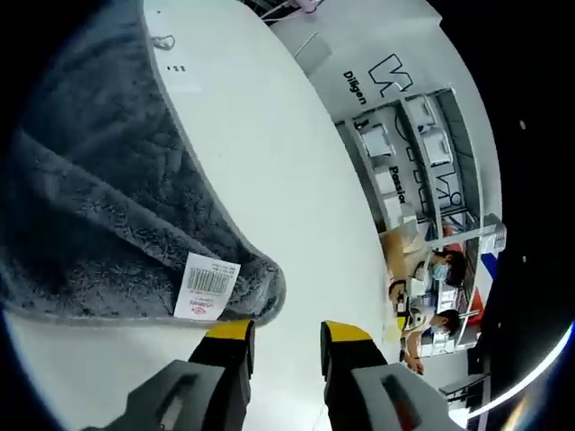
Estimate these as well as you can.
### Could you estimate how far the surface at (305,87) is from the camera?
That's 475 mm.

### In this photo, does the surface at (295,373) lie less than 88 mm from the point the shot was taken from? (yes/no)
No.

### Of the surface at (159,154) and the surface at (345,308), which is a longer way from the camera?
The farther one is the surface at (345,308).

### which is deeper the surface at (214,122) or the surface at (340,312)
It would be the surface at (340,312).

